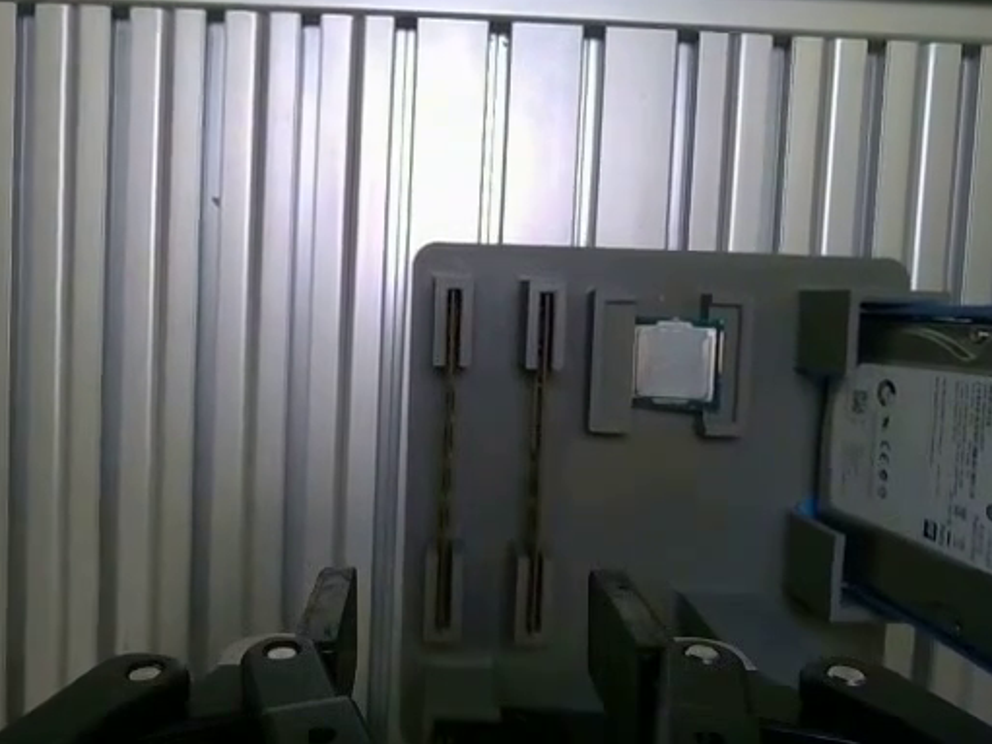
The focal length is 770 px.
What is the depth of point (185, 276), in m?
0.32
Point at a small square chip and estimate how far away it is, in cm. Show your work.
Position in the image: (674, 352)
Edge pixels: (674, 409), (679, 322)
Apparent size = √((679 − 674)² + (409 − 322)²) = 87 px
Physical size ≈ 3.5 cm
Distance from the camera = focal length × physical size ÷ apparent size = 770 × 3.5 ÷ 87 = 31.0 cm
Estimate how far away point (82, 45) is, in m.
0.32
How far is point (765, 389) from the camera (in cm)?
31.7
